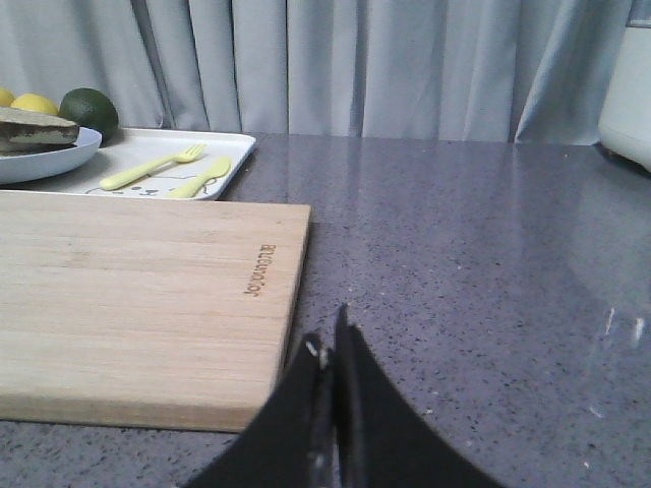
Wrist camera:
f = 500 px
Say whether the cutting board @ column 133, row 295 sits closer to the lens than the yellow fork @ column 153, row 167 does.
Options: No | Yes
Yes
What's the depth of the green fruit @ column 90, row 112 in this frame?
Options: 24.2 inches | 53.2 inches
24.2 inches
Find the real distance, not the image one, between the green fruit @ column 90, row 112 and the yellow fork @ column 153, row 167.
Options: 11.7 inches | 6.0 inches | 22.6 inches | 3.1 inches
6.0 inches
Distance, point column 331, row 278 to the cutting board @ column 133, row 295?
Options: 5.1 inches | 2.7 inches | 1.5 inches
5.1 inches
